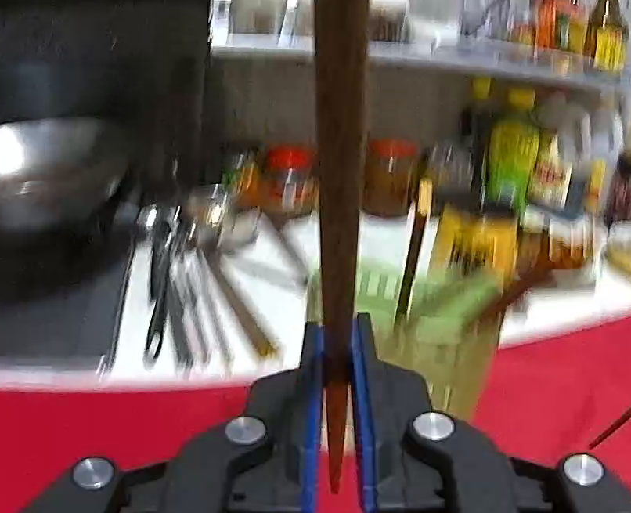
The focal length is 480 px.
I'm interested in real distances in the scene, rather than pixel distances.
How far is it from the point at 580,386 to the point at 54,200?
0.573 metres

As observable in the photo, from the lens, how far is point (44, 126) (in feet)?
2.129

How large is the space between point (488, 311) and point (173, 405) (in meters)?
0.271

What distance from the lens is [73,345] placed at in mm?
440

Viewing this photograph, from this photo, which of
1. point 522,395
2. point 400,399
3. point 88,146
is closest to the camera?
point 400,399

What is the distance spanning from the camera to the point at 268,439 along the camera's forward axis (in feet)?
0.262

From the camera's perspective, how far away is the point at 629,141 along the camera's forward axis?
777 mm

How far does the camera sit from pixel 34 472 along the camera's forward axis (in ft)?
0.983

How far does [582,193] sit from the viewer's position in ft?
2.814

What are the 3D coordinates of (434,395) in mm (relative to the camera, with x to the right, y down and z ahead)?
(85, 101, 331)

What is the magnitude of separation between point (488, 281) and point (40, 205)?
42.7cm

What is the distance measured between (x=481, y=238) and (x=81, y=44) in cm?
63.8

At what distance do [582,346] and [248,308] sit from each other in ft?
1.292

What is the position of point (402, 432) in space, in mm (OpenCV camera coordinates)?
(15, 32, 82)

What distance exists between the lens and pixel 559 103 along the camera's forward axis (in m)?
0.825

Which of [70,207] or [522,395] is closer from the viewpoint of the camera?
[522,395]

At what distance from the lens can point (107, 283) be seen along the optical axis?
0.551 metres

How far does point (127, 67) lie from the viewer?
668 millimetres

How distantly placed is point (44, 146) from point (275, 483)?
72.8 cm

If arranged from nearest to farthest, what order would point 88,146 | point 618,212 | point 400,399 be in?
1. point 400,399
2. point 88,146
3. point 618,212

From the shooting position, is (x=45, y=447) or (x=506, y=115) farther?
(x=506, y=115)

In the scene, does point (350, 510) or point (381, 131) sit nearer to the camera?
point (350, 510)

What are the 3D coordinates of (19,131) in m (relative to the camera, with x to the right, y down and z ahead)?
(-0.464, -0.185, 0.634)
